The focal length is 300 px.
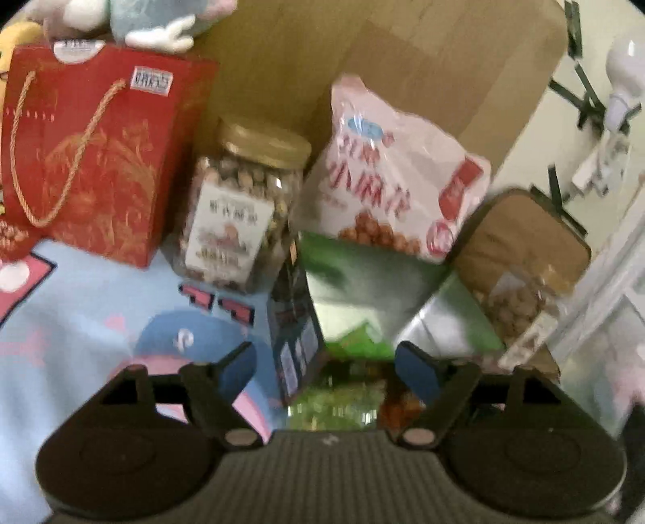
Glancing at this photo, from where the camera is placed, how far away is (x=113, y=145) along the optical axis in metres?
0.170

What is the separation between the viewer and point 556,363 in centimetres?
50.4

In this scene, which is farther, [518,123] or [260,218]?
[518,123]

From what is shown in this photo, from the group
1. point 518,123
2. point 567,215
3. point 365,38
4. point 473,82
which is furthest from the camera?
point 567,215

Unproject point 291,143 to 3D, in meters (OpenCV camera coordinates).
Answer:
(-0.032, -0.110, 0.228)

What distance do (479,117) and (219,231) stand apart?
1.106 feet

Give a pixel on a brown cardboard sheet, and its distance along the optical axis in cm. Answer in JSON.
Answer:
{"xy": [403, 61], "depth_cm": 26.4}

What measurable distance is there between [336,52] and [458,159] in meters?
0.189

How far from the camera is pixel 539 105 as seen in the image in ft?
0.973

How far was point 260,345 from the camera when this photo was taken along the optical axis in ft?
0.820

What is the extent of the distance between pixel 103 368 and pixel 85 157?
165 millimetres

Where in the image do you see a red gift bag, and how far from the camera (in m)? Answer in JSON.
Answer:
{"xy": [93, 161], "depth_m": 0.172}

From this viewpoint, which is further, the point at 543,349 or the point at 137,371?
the point at 543,349

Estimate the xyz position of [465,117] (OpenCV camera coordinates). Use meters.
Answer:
(0.169, -0.200, 0.310)

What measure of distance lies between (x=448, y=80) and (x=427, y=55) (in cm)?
4.0

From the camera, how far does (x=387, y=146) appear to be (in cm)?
28.0

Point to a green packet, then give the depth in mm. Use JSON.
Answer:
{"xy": [359, 339], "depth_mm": 185}

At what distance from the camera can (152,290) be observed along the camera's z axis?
23.6 cm

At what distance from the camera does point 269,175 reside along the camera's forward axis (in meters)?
0.232

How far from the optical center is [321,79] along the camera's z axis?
0.898 ft
